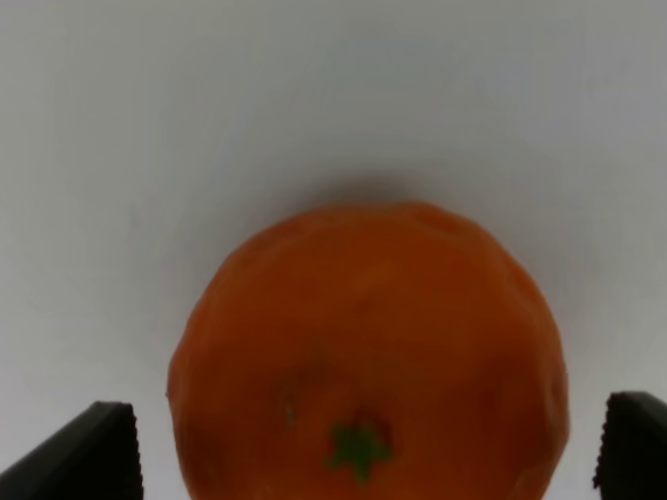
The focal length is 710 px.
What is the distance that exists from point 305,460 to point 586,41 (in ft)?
0.371

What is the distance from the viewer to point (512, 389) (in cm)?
13.5

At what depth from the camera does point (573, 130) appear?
0.170 metres

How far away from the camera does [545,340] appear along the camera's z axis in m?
0.152

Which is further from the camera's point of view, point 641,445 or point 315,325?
point 315,325

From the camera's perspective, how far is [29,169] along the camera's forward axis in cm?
17.5

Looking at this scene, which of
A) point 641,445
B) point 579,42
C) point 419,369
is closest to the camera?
point 641,445

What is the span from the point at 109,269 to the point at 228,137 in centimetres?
4.5

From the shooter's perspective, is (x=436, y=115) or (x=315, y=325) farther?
(x=436, y=115)

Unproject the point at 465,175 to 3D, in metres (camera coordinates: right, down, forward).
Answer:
(0.032, -0.018, 0.173)

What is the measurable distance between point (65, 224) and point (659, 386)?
15.3cm

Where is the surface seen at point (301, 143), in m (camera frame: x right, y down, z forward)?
(-0.008, -0.026, 0.173)

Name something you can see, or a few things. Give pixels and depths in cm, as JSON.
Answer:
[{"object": "tangerine", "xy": [369, 365], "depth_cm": 13.0}]

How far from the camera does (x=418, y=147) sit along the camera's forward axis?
172 millimetres

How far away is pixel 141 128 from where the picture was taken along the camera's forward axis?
173 millimetres

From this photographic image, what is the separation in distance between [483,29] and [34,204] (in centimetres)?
11.6

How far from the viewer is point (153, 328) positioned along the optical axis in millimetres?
183

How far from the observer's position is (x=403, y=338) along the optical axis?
5.14 inches
